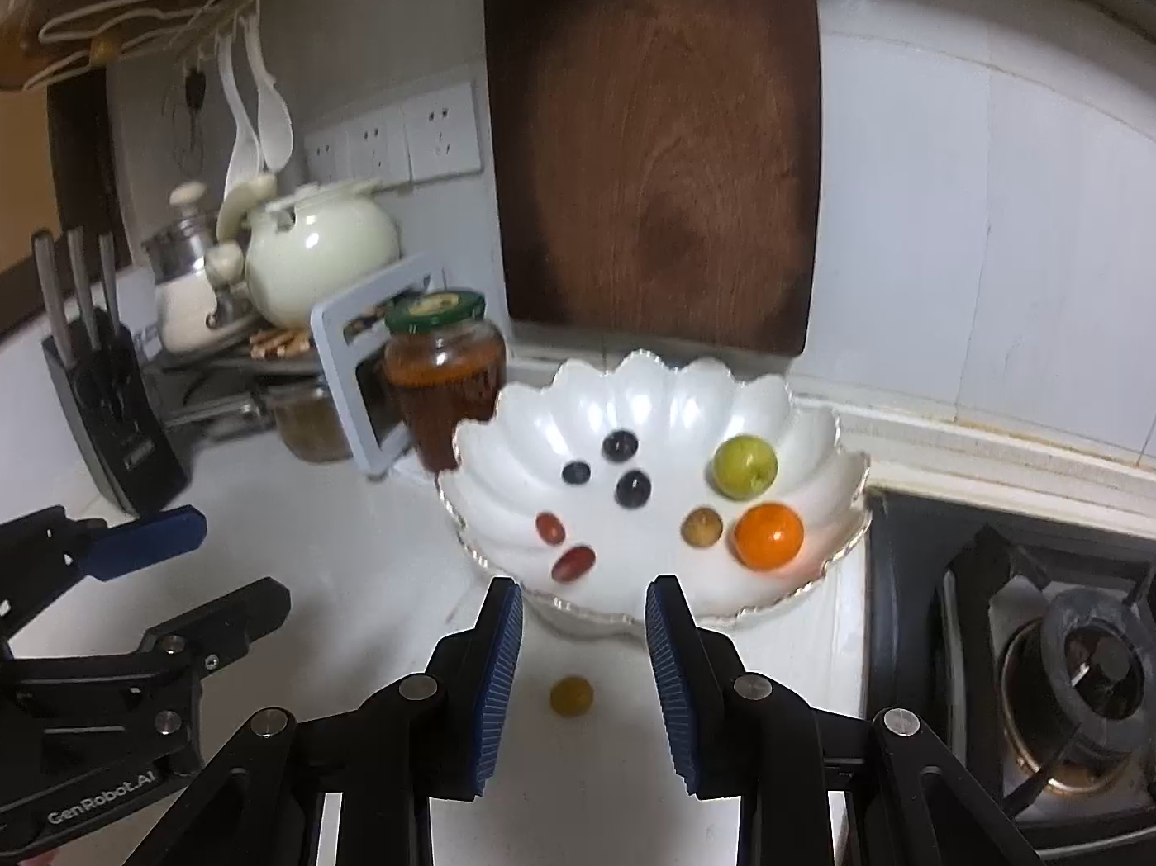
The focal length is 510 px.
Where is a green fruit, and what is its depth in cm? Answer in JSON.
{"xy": [744, 467], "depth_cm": 34.9}
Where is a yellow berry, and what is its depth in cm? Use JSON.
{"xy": [573, 696], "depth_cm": 24.7}
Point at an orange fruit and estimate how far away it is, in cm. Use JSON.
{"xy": [768, 535], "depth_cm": 29.6}
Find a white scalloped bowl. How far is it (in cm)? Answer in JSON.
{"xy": [812, 417], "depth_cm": 36.3}
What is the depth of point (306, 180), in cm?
49.1
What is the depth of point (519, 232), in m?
0.415
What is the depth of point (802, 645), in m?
0.269
